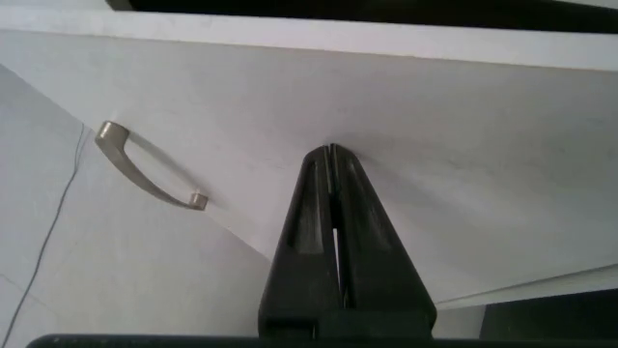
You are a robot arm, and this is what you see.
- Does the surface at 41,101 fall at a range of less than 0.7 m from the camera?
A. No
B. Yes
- A.
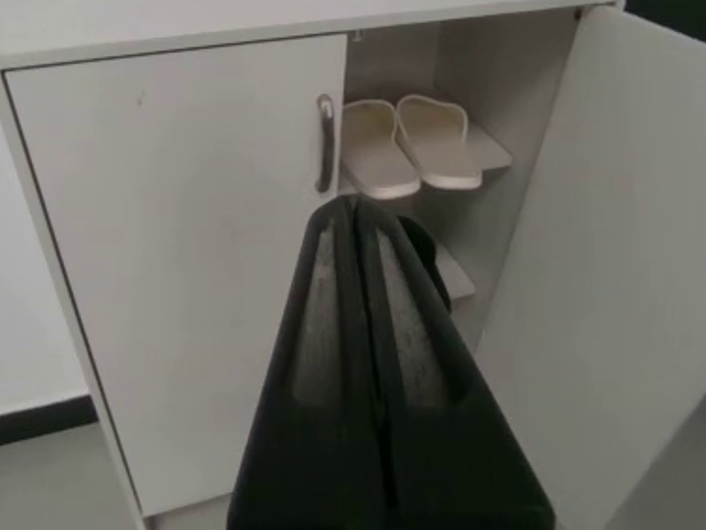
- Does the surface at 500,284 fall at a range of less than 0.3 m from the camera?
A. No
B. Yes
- A.
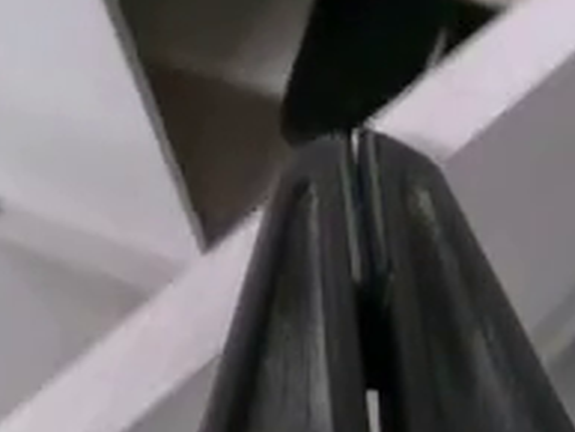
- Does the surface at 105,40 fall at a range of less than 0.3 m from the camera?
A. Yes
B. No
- B.
